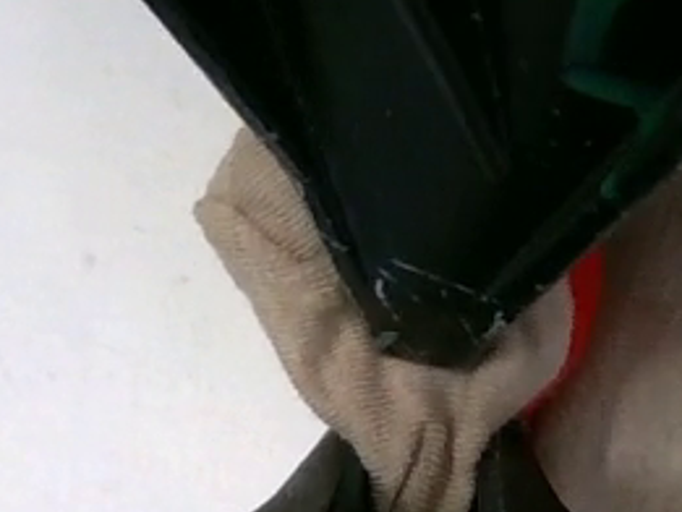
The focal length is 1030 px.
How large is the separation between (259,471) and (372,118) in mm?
106

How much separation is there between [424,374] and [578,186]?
0.138 feet

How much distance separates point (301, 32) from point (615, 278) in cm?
6.5

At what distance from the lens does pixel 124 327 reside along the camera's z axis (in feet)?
0.639

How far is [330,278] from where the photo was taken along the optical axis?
0.121m

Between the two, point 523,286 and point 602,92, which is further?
point 523,286

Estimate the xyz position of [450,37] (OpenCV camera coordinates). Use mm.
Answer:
(9, -17, 80)

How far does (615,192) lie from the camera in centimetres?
8.1

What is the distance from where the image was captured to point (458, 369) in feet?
0.387

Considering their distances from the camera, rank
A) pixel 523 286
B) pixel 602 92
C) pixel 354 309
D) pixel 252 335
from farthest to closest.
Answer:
pixel 252 335 > pixel 354 309 > pixel 523 286 > pixel 602 92

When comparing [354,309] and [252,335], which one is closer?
[354,309]

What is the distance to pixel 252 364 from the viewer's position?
18.1cm

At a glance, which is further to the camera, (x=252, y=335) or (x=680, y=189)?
(x=252, y=335)

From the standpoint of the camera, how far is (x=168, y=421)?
7.56 inches

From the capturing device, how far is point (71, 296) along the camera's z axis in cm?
20.0

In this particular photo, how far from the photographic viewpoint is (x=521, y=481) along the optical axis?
0.112m

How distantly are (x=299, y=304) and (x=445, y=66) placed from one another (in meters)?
0.047

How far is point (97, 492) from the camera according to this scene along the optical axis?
0.204 meters

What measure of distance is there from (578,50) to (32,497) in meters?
0.171

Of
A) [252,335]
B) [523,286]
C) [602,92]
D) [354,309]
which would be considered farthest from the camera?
[252,335]

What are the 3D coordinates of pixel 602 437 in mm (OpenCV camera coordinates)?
(36, 25, 137)

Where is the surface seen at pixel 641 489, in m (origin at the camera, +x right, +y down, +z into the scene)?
(0.041, 0.032, 0.135)
